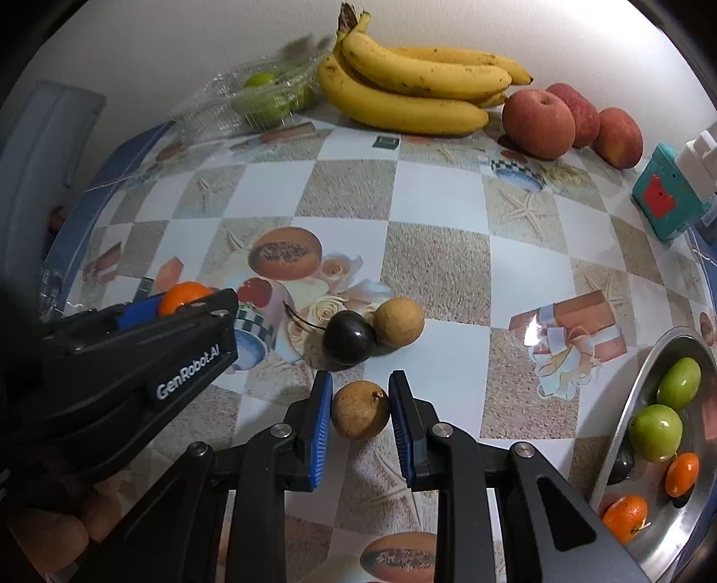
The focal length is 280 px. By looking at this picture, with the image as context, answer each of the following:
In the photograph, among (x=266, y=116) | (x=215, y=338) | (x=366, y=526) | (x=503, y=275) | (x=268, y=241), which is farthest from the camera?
(x=266, y=116)

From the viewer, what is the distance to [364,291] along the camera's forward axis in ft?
0.52

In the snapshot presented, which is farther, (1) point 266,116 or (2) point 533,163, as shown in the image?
(1) point 266,116

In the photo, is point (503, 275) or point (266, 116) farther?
point (266, 116)

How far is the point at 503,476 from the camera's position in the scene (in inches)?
2.36

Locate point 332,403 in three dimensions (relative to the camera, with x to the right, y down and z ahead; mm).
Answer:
(-11, 42, 116)

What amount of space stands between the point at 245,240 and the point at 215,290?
0.04 m

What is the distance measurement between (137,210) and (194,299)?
0.21 m

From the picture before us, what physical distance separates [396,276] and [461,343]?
54mm

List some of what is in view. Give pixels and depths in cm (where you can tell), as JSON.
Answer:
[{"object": "metal bowl", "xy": [636, 403]}, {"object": "brown longan", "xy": [360, 408], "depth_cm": 10.7}, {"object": "dark cherry", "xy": [348, 337], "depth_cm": 13.1}]

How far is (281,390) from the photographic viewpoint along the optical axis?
0.474ft

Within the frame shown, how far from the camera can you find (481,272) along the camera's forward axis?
153 millimetres

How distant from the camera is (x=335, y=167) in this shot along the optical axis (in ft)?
0.65

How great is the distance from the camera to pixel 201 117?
228 millimetres

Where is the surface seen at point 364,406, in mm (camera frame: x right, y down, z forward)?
(3, 40, 108)

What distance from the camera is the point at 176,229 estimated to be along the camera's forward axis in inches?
7.90

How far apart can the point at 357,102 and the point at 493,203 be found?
0.15 metres

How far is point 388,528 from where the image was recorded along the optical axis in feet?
0.36
